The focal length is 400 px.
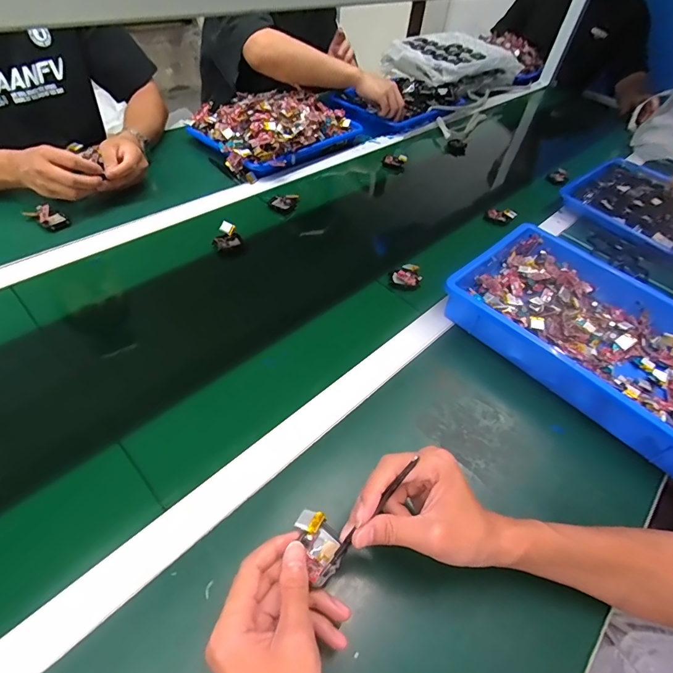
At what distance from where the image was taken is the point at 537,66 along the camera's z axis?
1.36 meters

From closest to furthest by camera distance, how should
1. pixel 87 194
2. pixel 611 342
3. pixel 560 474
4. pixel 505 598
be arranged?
pixel 505 598 < pixel 560 474 < pixel 611 342 < pixel 87 194

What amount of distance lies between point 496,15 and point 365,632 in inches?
81.82

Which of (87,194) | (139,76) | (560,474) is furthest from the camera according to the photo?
(139,76)

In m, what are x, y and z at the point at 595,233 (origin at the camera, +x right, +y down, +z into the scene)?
(0.493, -0.196, 0.755)

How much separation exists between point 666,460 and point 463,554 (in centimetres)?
30.3

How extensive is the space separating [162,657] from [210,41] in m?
1.20

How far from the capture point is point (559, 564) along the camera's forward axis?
33.2 centimetres

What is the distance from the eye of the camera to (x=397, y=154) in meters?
1.00

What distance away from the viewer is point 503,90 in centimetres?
128.9

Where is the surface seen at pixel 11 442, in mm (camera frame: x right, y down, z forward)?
(-590, 192, 720)

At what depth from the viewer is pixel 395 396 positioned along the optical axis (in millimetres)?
462

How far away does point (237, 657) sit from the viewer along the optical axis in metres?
0.25

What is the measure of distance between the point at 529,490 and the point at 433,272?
1.698 ft

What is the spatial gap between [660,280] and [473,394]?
477mm

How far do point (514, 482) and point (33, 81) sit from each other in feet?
3.35

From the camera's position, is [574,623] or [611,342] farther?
[611,342]

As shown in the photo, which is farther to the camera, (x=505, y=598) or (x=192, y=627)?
(x=505, y=598)

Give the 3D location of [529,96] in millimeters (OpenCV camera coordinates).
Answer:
(645, -802, 1327)

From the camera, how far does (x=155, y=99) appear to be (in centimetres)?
84.2

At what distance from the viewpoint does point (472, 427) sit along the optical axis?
1.517 ft

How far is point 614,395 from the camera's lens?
0.44 meters

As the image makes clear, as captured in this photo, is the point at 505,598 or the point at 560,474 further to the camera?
the point at 560,474
